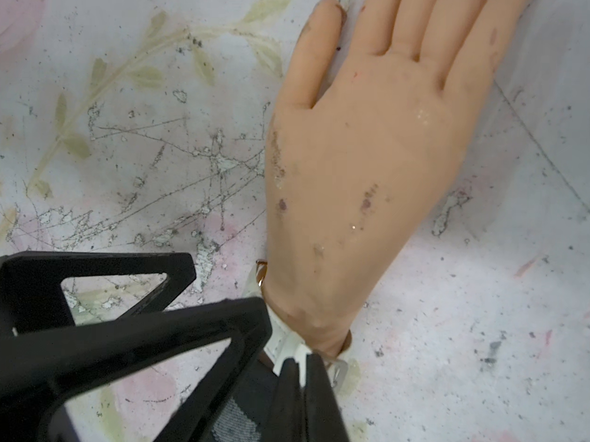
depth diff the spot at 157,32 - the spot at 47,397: 5 in.
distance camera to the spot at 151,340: 3 in.
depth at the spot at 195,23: 7 in.
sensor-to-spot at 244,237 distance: 8 in.
